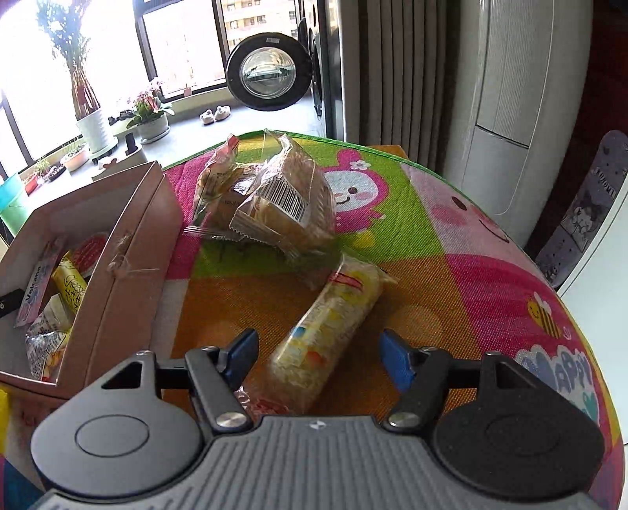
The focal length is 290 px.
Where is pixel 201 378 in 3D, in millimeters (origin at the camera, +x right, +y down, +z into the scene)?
(-33, 32, 74)

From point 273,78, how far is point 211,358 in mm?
1759

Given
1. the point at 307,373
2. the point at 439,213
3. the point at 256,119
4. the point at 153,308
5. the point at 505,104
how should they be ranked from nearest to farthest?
1. the point at 307,373
2. the point at 153,308
3. the point at 439,213
4. the point at 505,104
5. the point at 256,119

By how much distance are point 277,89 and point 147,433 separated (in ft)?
5.897

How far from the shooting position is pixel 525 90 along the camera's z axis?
0.405 meters

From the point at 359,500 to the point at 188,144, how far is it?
6.826 ft

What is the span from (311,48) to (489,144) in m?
1.188

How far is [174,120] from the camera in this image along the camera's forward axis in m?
2.075

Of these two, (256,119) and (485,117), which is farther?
(256,119)

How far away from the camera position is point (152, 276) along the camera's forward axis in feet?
0.623

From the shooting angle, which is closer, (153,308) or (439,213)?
(153,308)

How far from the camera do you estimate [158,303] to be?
0.195m

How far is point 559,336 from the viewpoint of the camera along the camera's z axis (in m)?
0.169

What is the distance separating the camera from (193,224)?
22.7cm

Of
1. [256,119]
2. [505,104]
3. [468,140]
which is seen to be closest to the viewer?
[505,104]

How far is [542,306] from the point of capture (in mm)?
187

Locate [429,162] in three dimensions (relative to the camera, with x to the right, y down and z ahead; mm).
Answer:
(341, -317, 816)

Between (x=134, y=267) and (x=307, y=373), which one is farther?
(x=134, y=267)

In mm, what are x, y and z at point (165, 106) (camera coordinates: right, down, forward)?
(-1250, -1301, 1898)

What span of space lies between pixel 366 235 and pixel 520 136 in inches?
21.66

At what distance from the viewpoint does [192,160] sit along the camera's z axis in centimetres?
33.9

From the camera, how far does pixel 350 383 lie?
149mm

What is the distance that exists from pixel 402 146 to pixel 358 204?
0.647m
